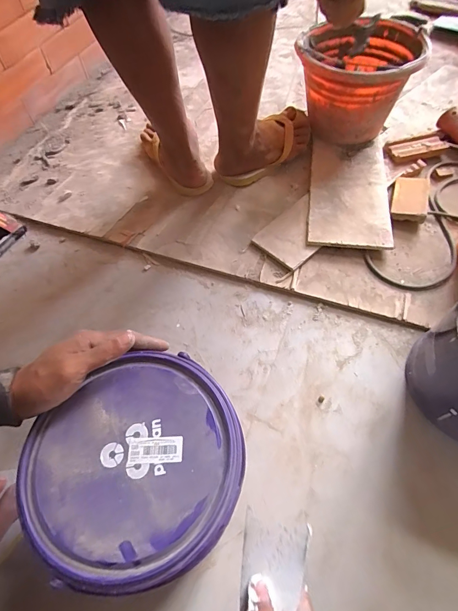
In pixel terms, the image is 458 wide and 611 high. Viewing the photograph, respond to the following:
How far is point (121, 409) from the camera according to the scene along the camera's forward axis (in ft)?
1.033

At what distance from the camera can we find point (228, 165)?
0.725 meters

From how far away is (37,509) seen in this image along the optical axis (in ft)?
0.899

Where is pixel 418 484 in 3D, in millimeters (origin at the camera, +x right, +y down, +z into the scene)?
(236, 223, 442)

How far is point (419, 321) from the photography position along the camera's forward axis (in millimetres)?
553

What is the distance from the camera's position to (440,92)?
879 millimetres

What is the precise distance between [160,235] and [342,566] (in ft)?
1.854

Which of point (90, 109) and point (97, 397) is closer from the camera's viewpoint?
point (97, 397)

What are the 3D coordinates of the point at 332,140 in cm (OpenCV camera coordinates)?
(22.0, -35.1, 75.3)

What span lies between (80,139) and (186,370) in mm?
768

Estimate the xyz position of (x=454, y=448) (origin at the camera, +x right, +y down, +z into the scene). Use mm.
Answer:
(292, 185, 459)

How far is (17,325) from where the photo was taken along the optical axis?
1.974 feet

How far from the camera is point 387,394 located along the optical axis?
0.499 m

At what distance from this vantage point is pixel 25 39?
2.753 feet

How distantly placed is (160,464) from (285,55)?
3.795 ft

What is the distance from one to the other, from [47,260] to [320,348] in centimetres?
51.3

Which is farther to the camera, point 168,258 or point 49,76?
point 49,76

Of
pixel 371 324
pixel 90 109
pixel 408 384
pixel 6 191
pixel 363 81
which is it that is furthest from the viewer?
pixel 90 109

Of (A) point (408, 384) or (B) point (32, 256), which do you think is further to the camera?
(B) point (32, 256)

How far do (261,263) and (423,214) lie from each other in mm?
303

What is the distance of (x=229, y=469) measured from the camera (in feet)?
0.939

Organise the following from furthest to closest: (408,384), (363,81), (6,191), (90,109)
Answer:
(90,109) → (6,191) → (363,81) → (408,384)

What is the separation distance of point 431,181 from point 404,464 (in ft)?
1.815
